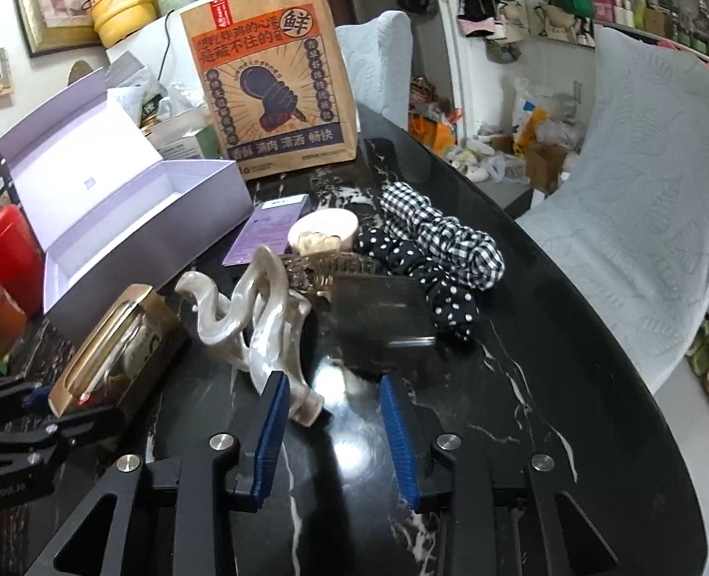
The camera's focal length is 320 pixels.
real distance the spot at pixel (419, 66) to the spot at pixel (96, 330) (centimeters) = 274.5
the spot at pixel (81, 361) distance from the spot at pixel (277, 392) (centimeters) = 13.5
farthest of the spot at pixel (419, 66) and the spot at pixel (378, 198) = spot at pixel (419, 66)
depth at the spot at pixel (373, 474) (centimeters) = 11.9
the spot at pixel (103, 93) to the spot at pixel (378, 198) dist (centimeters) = 53.3
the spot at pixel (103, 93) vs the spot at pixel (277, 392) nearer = spot at pixel (277, 392)
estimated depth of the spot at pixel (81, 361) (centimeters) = 13.2
